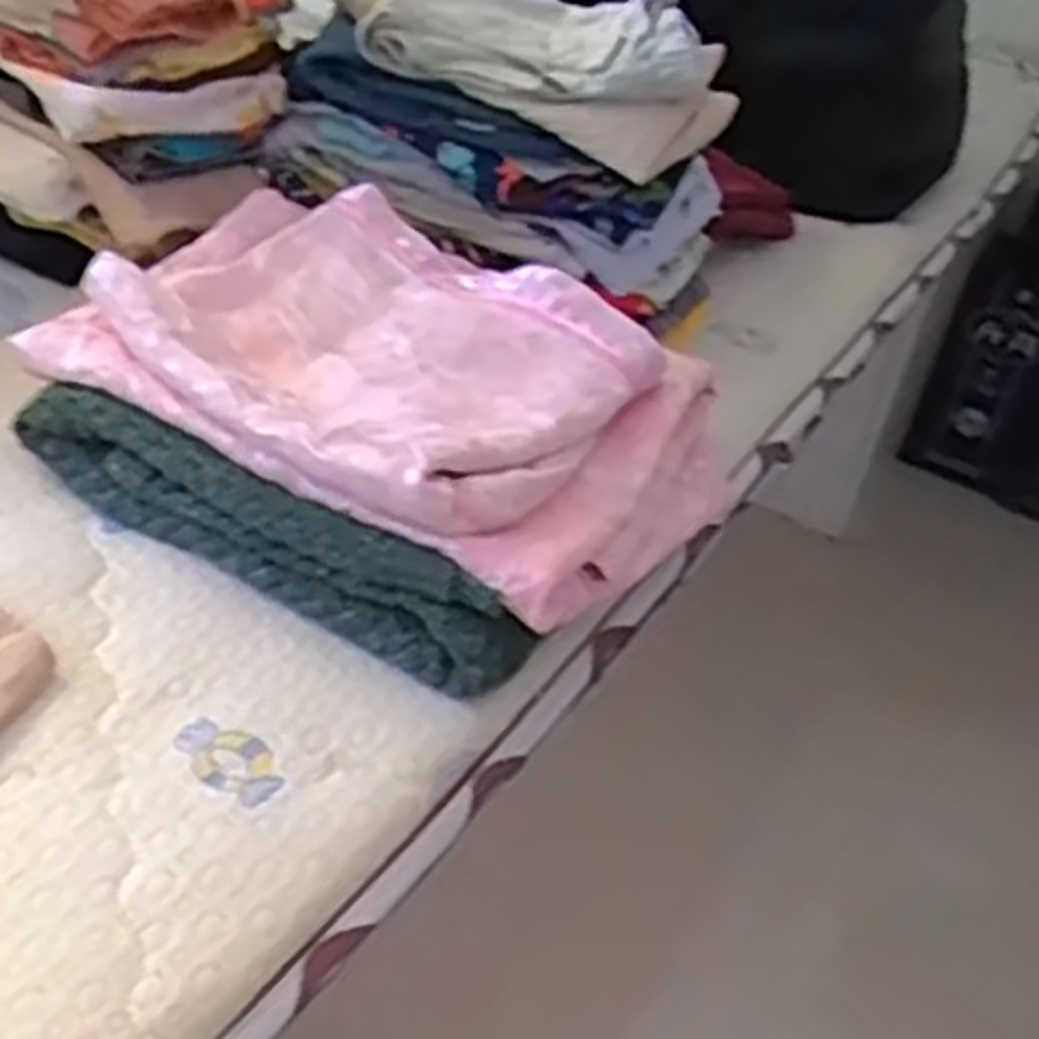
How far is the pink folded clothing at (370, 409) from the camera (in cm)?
68.9
